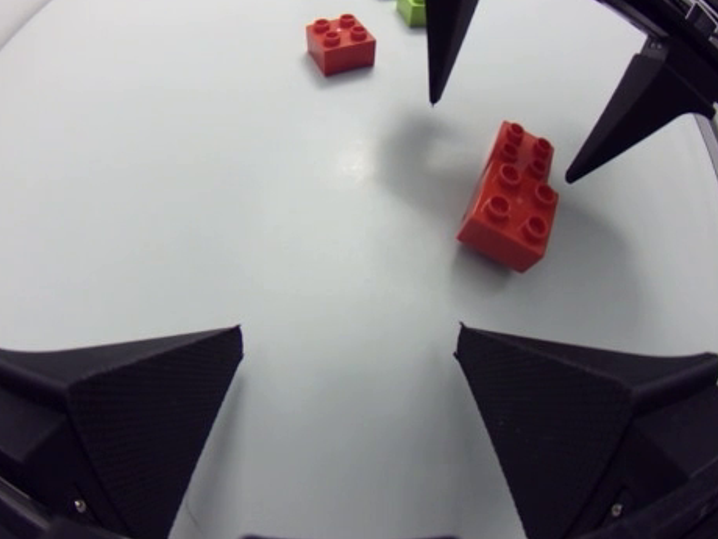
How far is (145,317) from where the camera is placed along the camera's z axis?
128 millimetres

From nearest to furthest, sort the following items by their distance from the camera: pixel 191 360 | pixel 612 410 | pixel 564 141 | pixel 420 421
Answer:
1. pixel 612 410
2. pixel 191 360
3. pixel 420 421
4. pixel 564 141

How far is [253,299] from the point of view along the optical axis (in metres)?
0.133

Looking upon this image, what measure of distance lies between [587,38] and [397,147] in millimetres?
253

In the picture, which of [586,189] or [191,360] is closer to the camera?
[191,360]

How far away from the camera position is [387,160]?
6.22 inches

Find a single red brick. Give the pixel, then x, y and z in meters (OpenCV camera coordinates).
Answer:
(339, 42), at (-0.010, -0.120, 0.162)

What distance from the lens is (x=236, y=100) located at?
6.62 inches

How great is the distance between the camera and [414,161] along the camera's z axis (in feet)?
0.519

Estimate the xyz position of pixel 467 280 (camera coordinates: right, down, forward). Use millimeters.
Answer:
(44, 5, 140)

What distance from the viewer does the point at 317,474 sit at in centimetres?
11.2

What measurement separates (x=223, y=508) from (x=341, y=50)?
0.718 ft

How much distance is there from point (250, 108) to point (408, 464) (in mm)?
180

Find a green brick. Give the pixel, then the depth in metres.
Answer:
[409,2], 0.184 metres

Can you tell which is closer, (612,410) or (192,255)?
(612,410)

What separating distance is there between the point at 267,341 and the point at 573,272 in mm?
136

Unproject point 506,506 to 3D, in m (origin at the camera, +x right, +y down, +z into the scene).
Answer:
(0.059, 0.095, 0.109)

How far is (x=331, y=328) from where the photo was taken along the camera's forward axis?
13.1cm

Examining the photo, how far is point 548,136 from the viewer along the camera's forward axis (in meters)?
0.170
